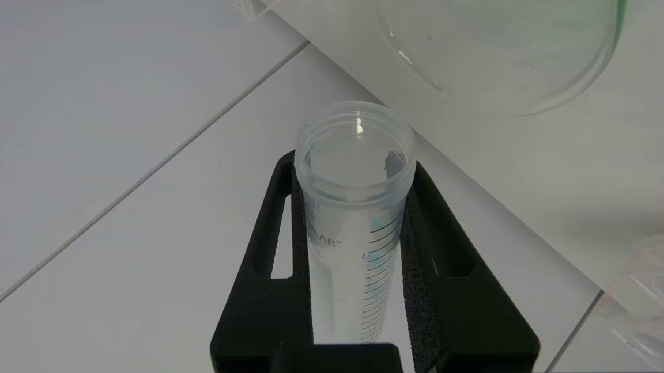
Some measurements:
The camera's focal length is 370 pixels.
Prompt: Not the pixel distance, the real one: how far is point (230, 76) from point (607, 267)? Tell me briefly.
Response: About 40.6 centimeters apart.

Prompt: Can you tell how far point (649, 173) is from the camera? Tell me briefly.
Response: 24.1 centimeters from the camera.

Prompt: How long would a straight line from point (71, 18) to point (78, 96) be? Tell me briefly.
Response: Estimated: 9.9 centimeters.

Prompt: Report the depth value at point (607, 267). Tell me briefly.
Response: 33.5 centimeters from the camera.

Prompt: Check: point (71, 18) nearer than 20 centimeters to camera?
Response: No.

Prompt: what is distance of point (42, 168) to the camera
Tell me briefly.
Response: Approximately 34.8 centimeters.

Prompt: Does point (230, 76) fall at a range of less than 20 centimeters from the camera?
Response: No.

